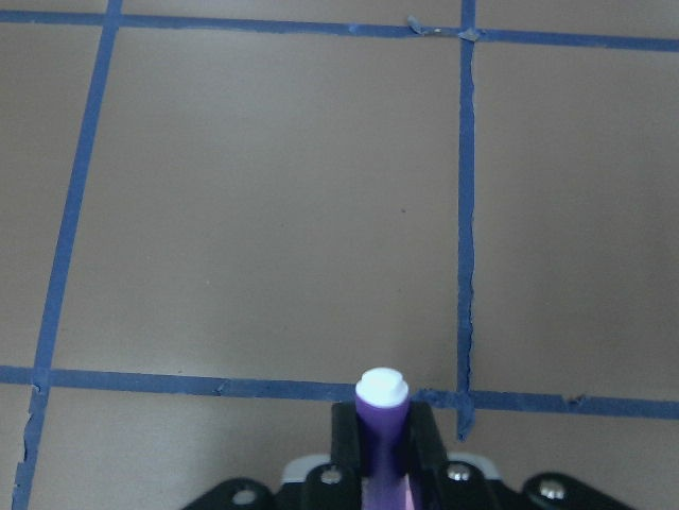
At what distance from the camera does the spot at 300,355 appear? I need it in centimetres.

28.5 centimetres

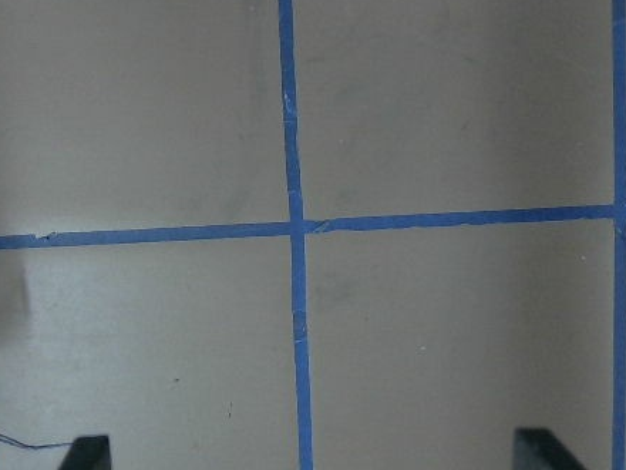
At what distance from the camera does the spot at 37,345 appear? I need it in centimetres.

48.1 centimetres

